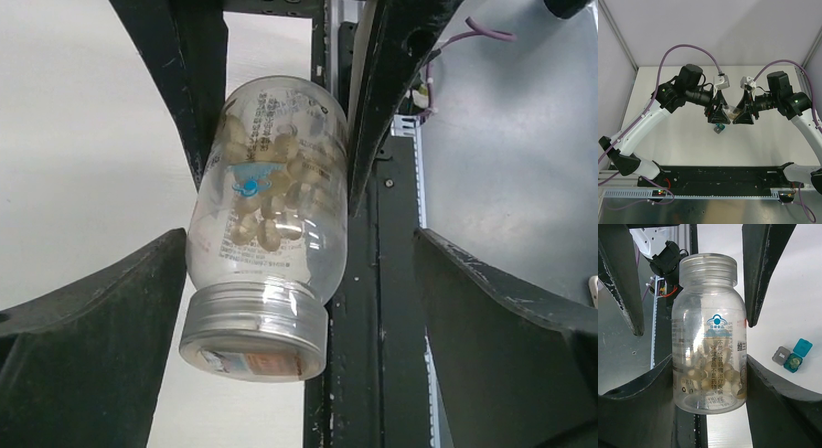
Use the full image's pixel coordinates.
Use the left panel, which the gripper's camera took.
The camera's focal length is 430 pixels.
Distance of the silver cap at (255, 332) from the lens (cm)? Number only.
10.7

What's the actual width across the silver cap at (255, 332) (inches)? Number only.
1.5

